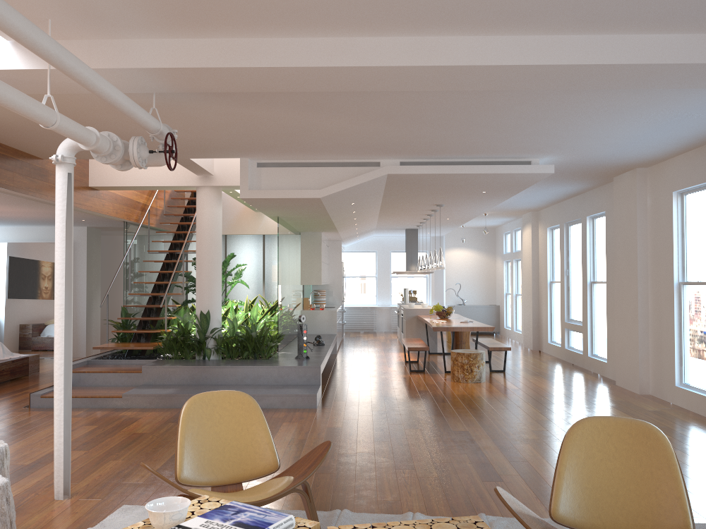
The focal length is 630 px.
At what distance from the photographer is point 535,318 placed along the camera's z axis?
1218cm

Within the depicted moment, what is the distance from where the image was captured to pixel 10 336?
11095 millimetres

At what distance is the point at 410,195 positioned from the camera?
8.50 m

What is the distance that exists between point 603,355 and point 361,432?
16.3 feet

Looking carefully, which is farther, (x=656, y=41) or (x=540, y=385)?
(x=540, y=385)

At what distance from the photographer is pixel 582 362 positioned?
9.73 m

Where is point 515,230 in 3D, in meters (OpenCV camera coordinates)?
(3.69, -0.78, 14.28)

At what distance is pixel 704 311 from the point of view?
6396mm

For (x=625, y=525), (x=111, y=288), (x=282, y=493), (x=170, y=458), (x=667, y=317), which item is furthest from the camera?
(x=111, y=288)

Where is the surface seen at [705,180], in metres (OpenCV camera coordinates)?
(3.50, -0.83, 6.22)

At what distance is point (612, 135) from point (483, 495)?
3.61 metres

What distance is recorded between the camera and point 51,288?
11.1 m

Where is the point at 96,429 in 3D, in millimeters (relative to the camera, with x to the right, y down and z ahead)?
(-2354, 1518, 5736)

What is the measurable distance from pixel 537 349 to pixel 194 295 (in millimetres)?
6793

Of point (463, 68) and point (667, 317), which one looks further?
point (667, 317)

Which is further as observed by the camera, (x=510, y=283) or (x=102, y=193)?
(x=510, y=283)

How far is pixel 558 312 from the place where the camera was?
1118 centimetres

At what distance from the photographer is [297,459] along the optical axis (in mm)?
4775

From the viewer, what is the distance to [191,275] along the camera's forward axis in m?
11.2

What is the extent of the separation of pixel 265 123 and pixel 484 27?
91.2 inches

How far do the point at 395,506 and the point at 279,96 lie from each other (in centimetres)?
290

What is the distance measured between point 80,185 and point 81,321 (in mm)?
4247

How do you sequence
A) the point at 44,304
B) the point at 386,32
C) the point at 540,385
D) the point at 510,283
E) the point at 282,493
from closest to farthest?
the point at 282,493, the point at 386,32, the point at 540,385, the point at 44,304, the point at 510,283
